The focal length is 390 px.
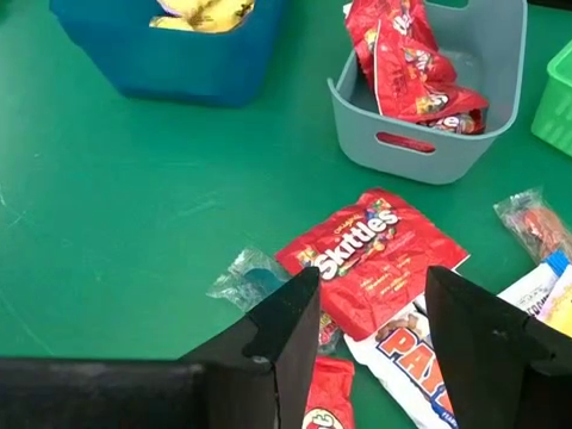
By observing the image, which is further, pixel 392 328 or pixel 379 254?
pixel 379 254

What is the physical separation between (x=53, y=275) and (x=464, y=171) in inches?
9.73

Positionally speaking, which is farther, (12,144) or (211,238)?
(12,144)

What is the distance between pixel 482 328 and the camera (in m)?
0.067

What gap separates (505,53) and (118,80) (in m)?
0.267

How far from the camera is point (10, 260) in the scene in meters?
0.239

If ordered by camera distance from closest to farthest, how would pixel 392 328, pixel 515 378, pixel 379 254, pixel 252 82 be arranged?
pixel 515 378
pixel 392 328
pixel 379 254
pixel 252 82

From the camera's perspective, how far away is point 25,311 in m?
0.222

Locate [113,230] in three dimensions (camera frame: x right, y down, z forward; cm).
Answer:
(-10.3, 1.0, 24.4)

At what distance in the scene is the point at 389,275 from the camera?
202 millimetres

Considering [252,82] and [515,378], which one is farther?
[252,82]

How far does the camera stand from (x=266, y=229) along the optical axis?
235mm

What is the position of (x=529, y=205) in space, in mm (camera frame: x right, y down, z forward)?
(150, -6, 222)

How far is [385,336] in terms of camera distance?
7.34 inches

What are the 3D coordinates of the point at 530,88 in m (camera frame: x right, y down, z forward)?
(0.188, -0.097, 0.278)

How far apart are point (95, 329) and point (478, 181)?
0.241 meters

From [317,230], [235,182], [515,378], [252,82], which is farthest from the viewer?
[252,82]

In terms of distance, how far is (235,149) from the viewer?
26.8cm

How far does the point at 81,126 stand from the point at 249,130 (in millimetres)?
120

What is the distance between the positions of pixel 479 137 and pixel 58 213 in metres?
0.251

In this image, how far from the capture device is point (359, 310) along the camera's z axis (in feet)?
0.638

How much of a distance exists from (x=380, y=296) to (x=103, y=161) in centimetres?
20.3

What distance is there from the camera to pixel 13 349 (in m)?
0.211
